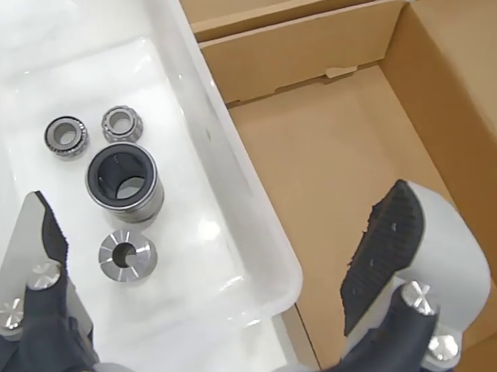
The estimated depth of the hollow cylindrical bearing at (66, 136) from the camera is 31 cm.
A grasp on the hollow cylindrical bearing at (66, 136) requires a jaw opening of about 4 cm.
